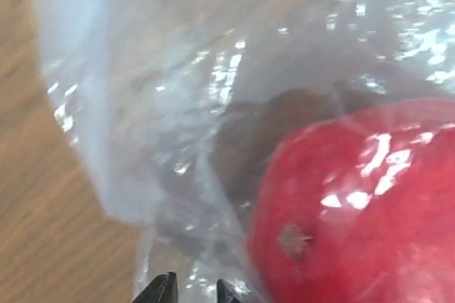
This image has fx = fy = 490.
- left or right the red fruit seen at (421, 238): Right
